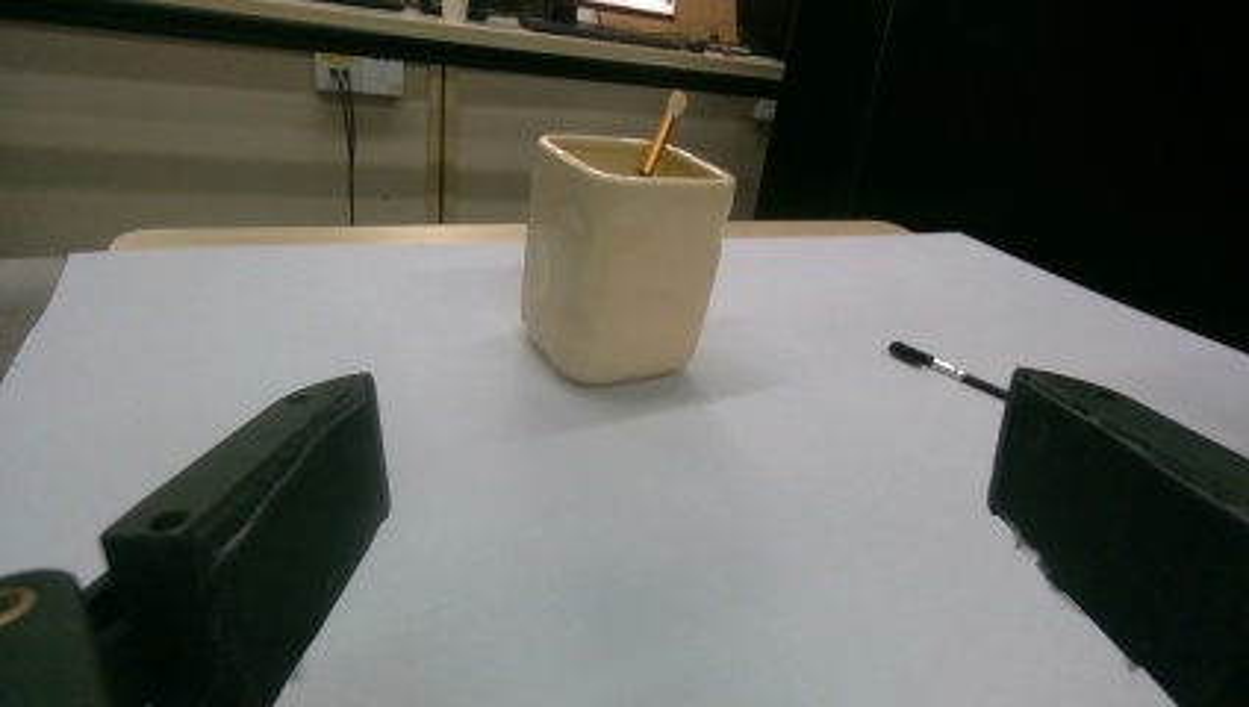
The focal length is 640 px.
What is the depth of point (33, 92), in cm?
107.1
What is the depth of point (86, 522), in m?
0.209
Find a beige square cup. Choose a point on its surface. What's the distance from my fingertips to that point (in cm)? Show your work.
Where the fingertips would meet: pixel (684, 390), depth ≈ 11.2 cm
Beige square cup: pixel (623, 240), depth ≈ 28.5 cm
Ahead = object depth - fingertip depth = 28.5 - 11.2 = 17.3 cm
Right of the fingertips ≈ -1.1 cm
Down from the fingertips ≈ -5.7 cm
Distance = √(ahead² + right² + down²) = √(17.3² + (-1.1)² + (-5.7)²) = 18.2 cm
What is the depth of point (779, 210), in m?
1.571
